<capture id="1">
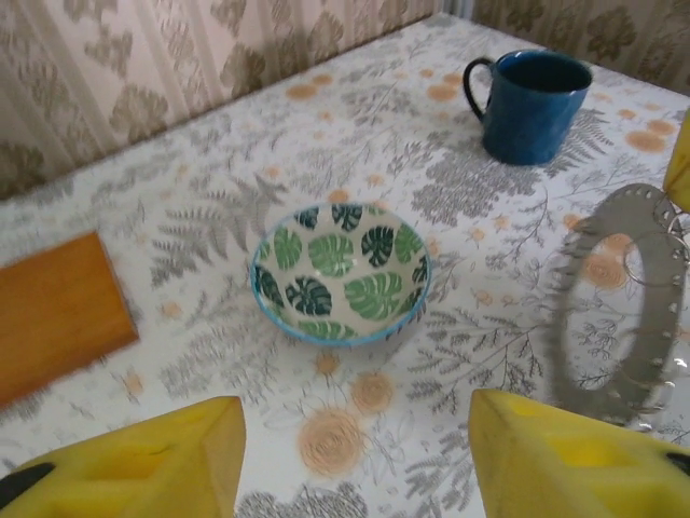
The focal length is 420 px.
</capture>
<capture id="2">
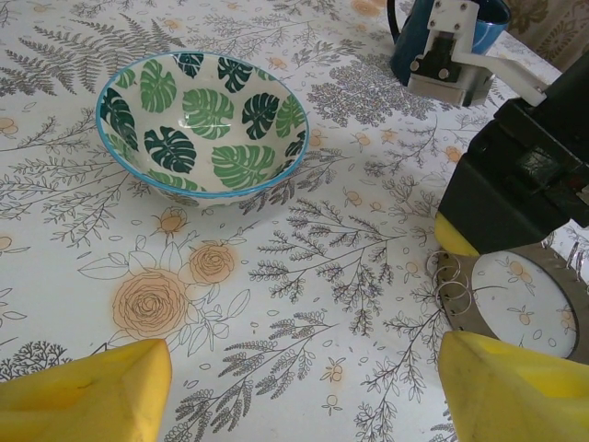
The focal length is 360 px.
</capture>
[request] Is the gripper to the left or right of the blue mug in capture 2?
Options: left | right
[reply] left
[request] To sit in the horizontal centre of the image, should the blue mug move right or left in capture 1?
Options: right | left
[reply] left
